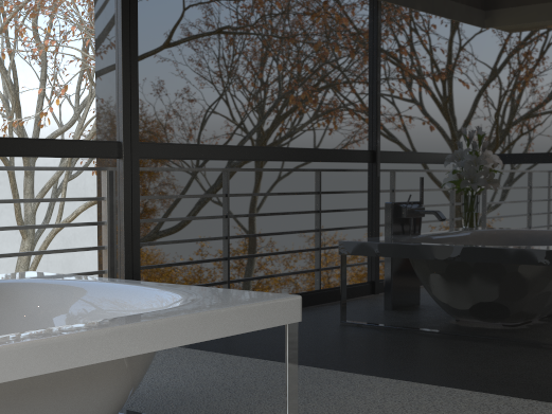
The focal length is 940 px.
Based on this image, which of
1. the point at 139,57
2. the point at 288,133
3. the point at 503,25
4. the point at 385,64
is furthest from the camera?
the point at 139,57

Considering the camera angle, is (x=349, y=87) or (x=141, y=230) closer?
(x=349, y=87)

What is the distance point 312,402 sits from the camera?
3673 millimetres

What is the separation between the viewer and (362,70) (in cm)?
419

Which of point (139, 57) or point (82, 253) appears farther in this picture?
point (82, 253)

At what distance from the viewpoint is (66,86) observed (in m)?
15.7

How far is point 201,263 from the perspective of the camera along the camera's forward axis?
4754 millimetres

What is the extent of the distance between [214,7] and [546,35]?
165 centimetres

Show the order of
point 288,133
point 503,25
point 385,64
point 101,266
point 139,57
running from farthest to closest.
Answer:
1. point 101,266
2. point 139,57
3. point 288,133
4. point 385,64
5. point 503,25

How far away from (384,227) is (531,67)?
89 centimetres

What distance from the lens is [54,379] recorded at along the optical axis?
96.1 inches

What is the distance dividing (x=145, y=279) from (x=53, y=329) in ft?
8.98

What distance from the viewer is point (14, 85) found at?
18762mm

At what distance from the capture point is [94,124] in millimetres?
20750

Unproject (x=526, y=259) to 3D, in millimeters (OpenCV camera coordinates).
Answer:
(967, 209, 3789)

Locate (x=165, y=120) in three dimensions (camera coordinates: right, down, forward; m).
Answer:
(-0.57, -0.45, 4.87)

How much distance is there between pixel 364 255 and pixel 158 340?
190cm

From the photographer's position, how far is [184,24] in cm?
478

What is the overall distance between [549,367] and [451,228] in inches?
26.3

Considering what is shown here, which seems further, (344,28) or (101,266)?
(101,266)

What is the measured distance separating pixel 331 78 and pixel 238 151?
0.61m

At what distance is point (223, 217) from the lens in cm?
467

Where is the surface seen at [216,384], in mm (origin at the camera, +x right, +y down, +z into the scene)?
(-251, 757, 3968)
